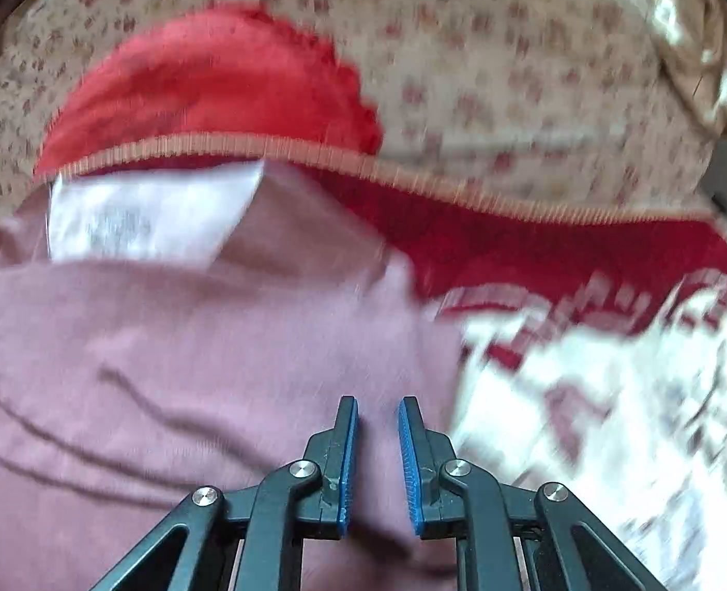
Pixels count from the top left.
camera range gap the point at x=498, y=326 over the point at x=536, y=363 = 26 millimeters
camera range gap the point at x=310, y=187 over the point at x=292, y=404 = 66 millimeters
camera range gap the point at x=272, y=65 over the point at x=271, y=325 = 37 millimeters
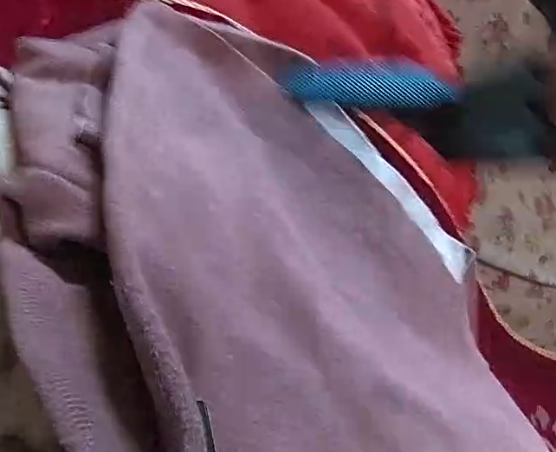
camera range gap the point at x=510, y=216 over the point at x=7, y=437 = 506 millimeters
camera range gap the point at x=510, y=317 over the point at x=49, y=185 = 490 millimeters
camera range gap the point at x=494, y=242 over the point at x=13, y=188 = 439 millimeters
